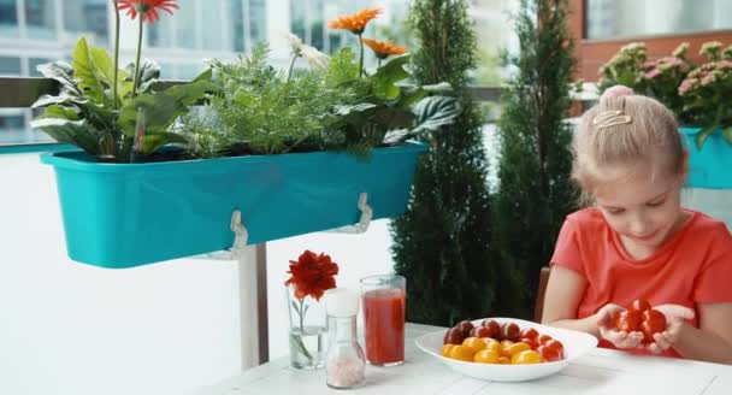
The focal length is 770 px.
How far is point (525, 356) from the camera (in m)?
1.236
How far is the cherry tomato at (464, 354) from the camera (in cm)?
127.8
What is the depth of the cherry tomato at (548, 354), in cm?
127.0
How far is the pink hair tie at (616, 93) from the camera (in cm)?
162.6
